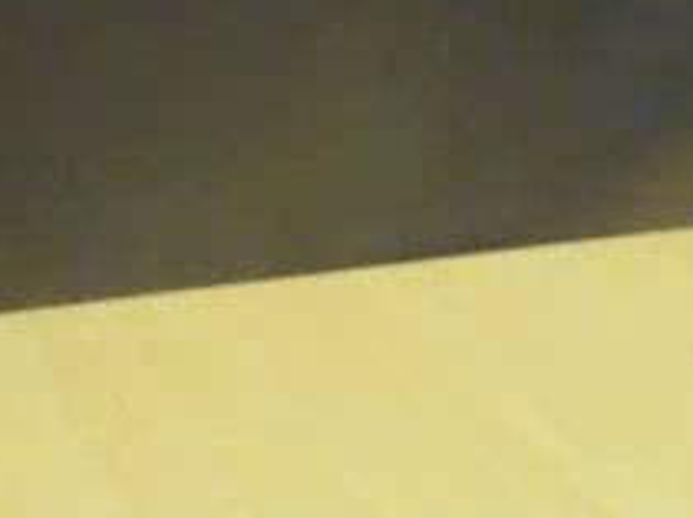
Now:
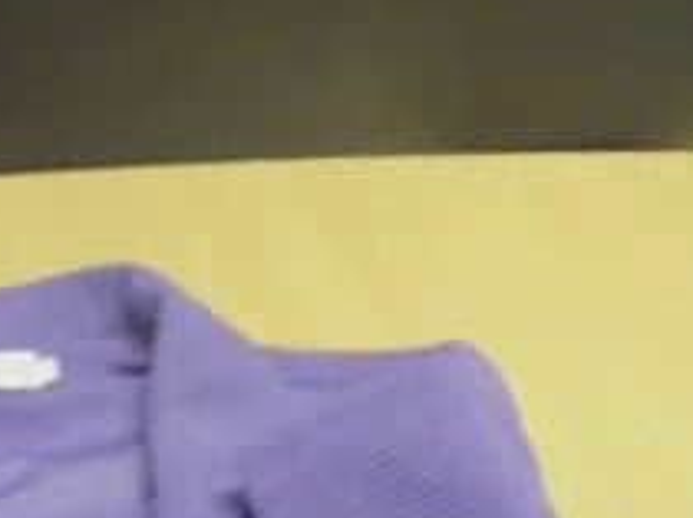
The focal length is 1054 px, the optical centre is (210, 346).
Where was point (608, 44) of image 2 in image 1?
[412, 132]
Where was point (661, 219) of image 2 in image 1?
[486, 333]
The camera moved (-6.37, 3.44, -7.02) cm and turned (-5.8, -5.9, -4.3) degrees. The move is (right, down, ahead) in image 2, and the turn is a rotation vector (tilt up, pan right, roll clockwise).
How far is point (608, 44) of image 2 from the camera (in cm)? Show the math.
In image 1: (412, 132)
Lens distortion: too large to triangulate
Depth ≈ 52.8 cm
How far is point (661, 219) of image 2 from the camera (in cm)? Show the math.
In image 1: (486, 333)
Lens distortion: too large to triangulate
Depth ≈ 51.5 cm
